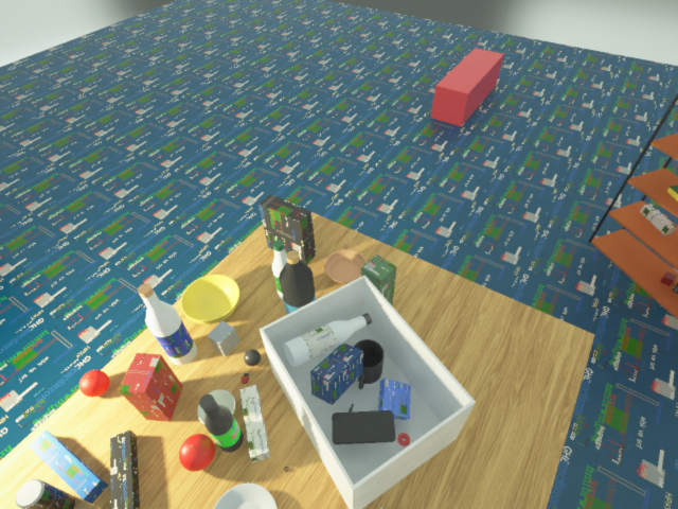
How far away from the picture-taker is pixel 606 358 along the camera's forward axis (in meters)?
1.800

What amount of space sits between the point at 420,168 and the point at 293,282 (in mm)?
1962

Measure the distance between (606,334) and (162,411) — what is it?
186.4 cm

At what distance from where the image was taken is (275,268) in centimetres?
119.2

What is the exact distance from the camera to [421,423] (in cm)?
102.9

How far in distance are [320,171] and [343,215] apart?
1.543ft

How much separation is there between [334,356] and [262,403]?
0.252 meters

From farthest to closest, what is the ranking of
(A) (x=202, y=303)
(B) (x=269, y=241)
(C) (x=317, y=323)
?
(B) (x=269, y=241), (A) (x=202, y=303), (C) (x=317, y=323)

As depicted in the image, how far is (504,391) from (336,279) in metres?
0.582

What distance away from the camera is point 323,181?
2.689 m

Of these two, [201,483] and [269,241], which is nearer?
[201,483]

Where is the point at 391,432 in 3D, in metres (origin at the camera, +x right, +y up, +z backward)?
(0.120, -0.407, -0.947)

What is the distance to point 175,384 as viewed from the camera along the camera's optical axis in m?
1.067

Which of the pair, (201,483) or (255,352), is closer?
(201,483)

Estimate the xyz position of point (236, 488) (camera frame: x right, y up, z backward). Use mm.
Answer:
(-229, -524, -928)

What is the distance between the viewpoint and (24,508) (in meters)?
0.816

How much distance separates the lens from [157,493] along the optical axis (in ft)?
3.093

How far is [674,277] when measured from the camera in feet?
6.626

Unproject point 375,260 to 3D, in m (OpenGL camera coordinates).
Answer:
(0.101, -0.016, -1.136)

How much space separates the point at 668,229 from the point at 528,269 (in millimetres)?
642

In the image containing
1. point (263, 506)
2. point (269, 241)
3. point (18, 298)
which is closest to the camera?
point (263, 506)

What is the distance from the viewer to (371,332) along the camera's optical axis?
1.197 metres

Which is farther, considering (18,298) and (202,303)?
(18,298)
